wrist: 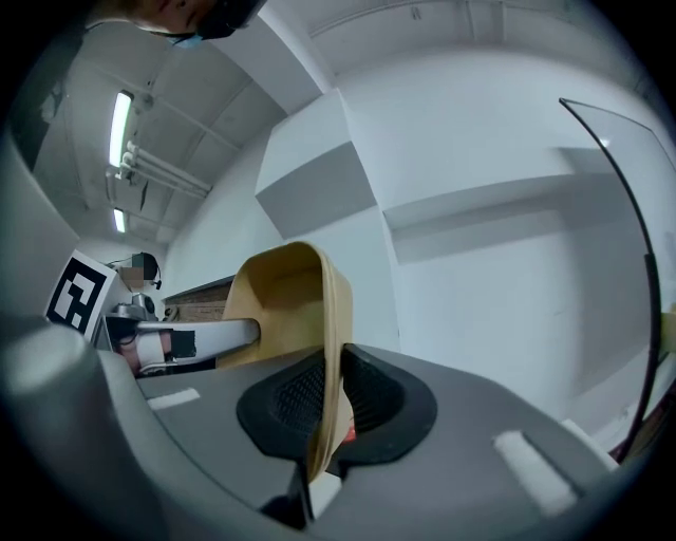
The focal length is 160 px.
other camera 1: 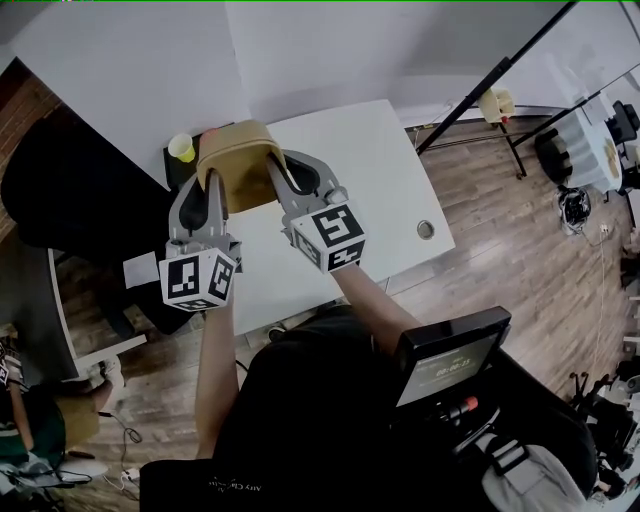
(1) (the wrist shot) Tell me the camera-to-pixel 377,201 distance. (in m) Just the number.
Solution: 0.479
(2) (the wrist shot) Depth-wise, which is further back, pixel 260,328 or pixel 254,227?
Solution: pixel 254,227
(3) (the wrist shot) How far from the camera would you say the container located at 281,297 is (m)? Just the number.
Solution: 0.156
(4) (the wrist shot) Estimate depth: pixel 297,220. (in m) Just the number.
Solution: 0.576
